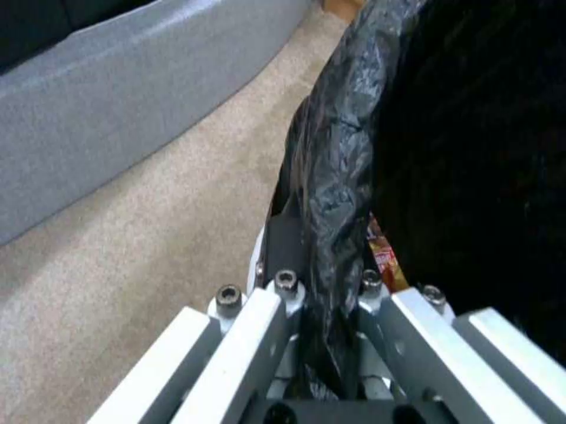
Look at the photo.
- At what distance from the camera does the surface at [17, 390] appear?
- roughly 14.1 inches
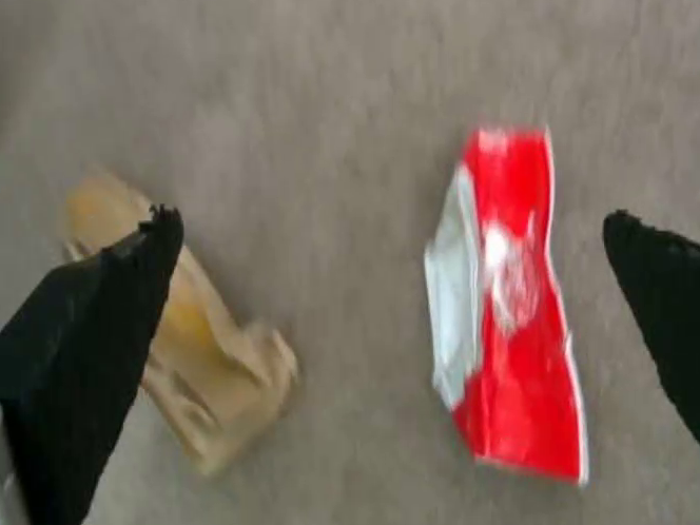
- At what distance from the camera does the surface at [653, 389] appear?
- roughly 12.2 inches
